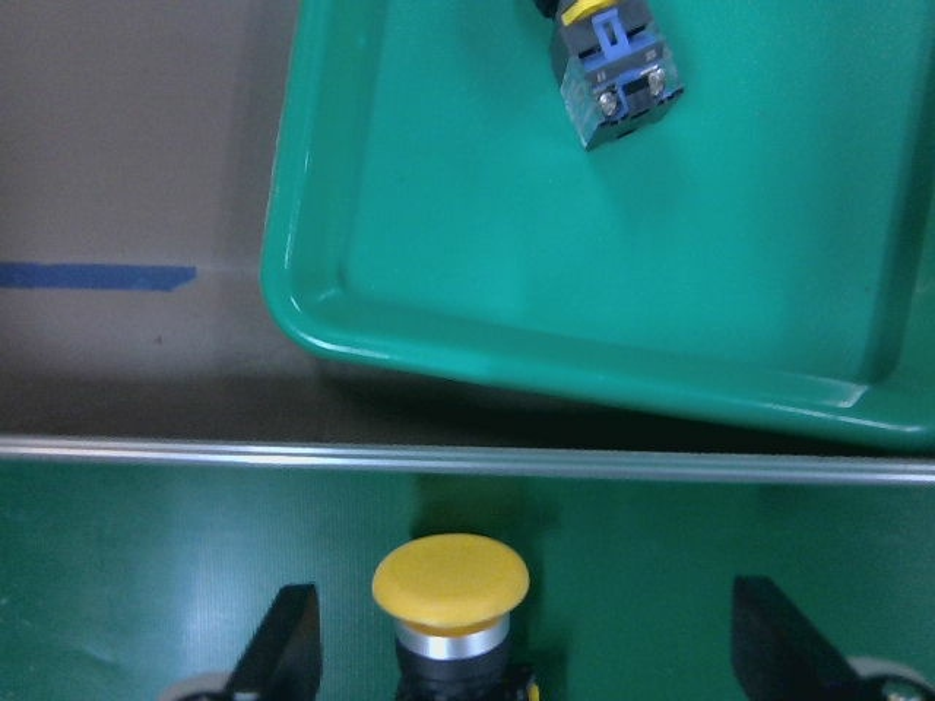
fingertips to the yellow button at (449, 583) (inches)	1.1
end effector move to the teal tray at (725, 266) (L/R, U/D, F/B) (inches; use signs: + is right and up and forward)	[+3.2, +3.1, +3.9]
